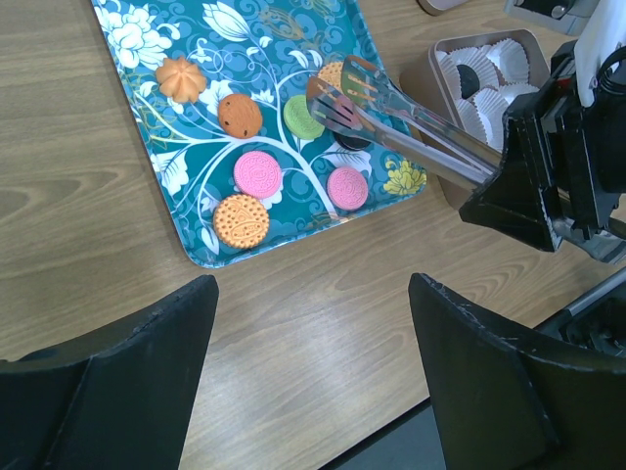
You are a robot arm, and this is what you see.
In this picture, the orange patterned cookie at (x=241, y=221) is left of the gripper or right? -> Left, that's it.
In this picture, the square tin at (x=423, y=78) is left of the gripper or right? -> Right, that's it.
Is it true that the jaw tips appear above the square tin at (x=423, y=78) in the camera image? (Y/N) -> N.
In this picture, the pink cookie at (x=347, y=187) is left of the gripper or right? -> Right, that's it.
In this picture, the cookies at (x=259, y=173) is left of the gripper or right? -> Left, that's it.
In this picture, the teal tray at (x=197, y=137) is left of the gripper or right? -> Left, that's it.
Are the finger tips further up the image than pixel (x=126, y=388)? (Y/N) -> Y.
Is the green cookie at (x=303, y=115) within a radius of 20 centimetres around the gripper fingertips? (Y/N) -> N
